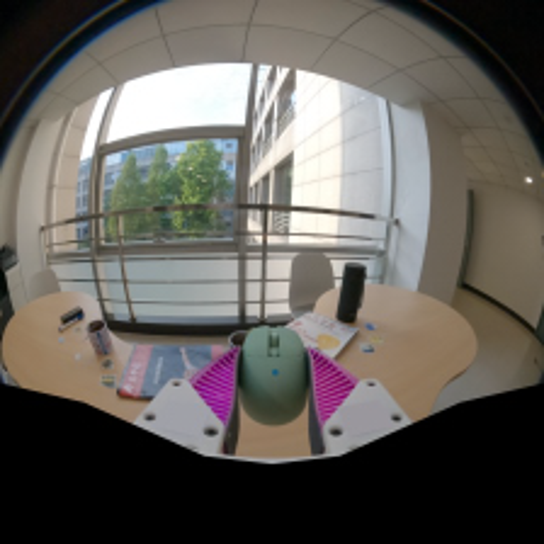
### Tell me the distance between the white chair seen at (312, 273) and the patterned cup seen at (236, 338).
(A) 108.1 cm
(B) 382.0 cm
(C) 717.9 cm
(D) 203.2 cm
A

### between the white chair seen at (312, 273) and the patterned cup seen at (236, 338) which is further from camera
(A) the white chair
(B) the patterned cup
A

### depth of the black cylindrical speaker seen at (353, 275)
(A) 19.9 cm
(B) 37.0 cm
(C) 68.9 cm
C

